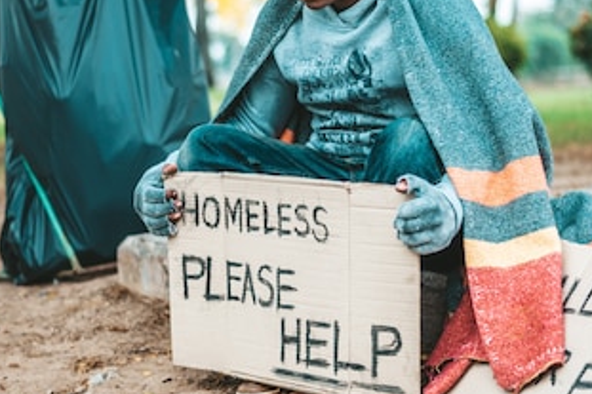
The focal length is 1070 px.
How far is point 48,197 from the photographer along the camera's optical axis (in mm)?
4138

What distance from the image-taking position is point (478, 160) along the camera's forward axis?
2352 millimetres

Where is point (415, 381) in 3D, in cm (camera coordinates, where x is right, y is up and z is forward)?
(26, -40, 233)

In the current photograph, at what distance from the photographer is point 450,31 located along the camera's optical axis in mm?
2443

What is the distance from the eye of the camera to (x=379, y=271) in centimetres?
233

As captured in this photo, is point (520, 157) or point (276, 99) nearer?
point (520, 157)

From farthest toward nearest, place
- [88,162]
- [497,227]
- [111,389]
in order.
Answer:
[88,162]
[111,389]
[497,227]

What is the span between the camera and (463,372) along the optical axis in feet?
7.77

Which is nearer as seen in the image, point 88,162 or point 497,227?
point 497,227

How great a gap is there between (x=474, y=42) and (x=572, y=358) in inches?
28.7

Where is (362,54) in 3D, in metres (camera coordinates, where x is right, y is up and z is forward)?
(0.16, 0.34, 2.58)

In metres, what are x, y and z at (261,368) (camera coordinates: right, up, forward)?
(-0.08, -0.41, 2.55)

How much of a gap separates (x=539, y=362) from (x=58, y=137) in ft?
7.71

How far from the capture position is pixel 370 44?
257cm

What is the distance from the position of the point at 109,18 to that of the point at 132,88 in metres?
0.29

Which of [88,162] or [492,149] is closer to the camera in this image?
[492,149]

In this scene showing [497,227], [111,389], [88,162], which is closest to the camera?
[497,227]

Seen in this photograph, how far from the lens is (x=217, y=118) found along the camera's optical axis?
2915mm

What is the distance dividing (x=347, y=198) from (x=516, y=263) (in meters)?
0.39

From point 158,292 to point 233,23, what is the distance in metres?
33.1

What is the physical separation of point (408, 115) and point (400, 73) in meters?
0.11

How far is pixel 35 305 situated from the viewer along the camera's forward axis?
12.5 feet

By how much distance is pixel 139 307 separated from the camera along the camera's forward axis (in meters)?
3.59
